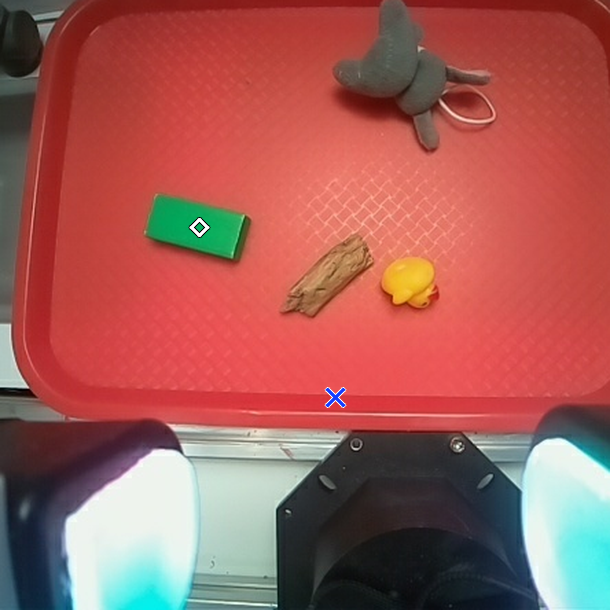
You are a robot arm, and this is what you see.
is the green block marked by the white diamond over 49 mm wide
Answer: no
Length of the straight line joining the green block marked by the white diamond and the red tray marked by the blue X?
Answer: 140 mm
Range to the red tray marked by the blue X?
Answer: 290 mm
